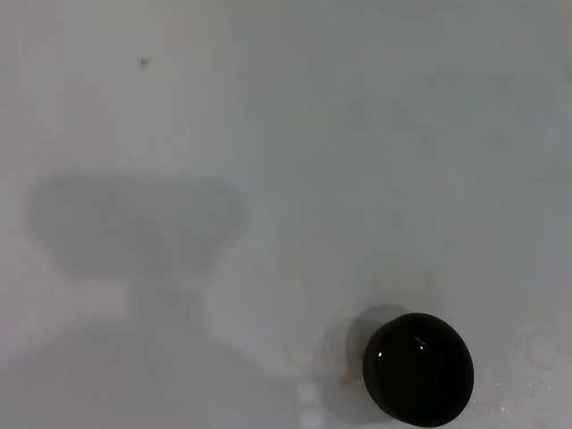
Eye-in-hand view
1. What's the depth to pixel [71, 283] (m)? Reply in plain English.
0.262 metres, roughly.
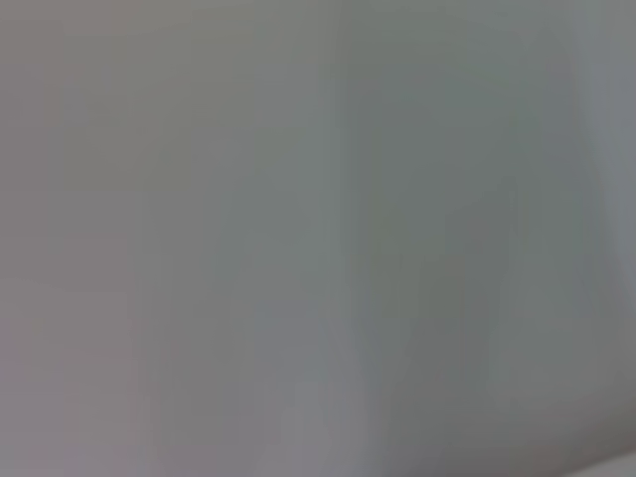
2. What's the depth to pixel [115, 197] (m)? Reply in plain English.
0.408 metres, roughly.
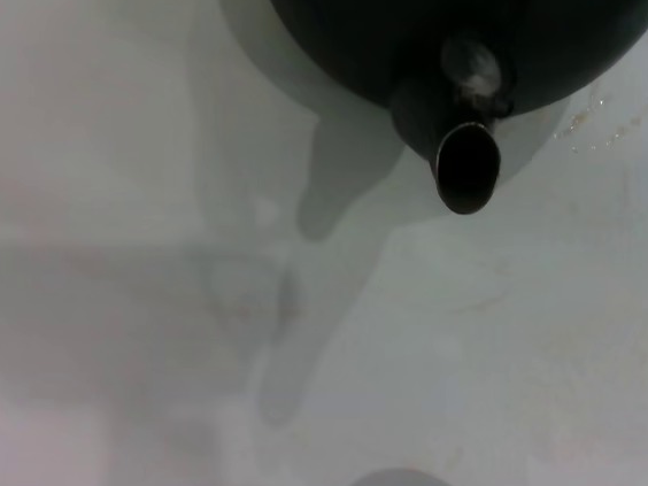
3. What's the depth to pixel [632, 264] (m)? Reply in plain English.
0.242 metres, roughly.
